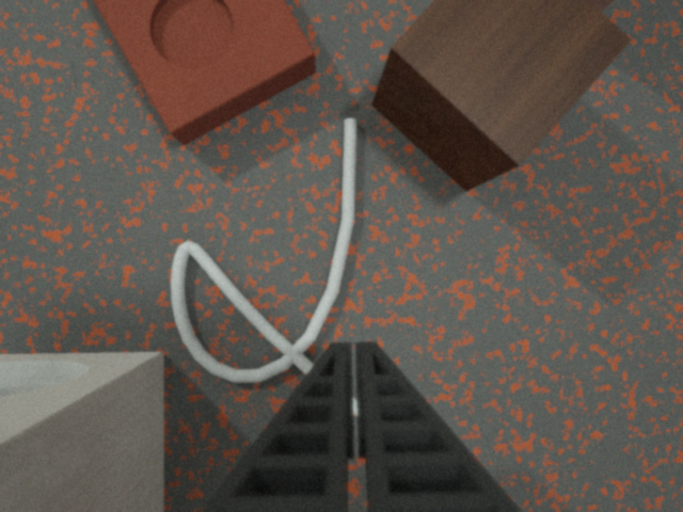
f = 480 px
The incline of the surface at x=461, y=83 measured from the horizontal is 0 degrees.
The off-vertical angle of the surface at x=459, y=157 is 0 degrees.
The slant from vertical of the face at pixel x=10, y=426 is 0 degrees.
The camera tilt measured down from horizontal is 87 degrees.
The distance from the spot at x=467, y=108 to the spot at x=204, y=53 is 9.2 centimetres.
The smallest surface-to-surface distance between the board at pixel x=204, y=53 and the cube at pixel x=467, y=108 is 2.4 centimetres.
